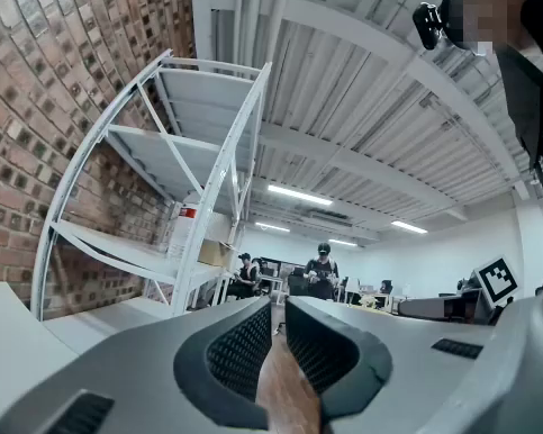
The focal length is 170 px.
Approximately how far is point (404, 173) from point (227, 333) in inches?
135.53

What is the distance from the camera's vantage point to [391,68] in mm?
1056

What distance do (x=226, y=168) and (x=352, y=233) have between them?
4.966m

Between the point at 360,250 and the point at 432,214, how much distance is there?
243.0 cm

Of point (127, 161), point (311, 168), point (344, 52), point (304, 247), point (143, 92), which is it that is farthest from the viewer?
point (304, 247)

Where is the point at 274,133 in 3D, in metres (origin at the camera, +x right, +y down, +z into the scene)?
(0.039, -1.166, 2.211)

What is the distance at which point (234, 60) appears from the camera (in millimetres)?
1084

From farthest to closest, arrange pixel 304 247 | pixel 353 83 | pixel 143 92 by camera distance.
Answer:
pixel 304 247 > pixel 353 83 > pixel 143 92

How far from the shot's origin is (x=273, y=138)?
2.189 m

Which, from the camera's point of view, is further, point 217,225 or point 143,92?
point 217,225

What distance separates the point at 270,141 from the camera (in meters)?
2.206

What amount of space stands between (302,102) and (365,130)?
934 mm

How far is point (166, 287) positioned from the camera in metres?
1.670

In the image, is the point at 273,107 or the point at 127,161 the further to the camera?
the point at 273,107

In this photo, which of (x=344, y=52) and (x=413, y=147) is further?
(x=413, y=147)

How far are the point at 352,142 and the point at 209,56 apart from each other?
6.862 feet

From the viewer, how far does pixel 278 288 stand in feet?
17.356

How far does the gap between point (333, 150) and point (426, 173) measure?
1829 millimetres

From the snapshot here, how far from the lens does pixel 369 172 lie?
233.9 cm

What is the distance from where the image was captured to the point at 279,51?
4.123 feet

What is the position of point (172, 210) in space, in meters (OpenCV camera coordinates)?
(-0.848, -0.045, 1.359)

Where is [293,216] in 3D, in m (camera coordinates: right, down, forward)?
(0.646, -0.013, 4.873)

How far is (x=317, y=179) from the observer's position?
132.75 inches
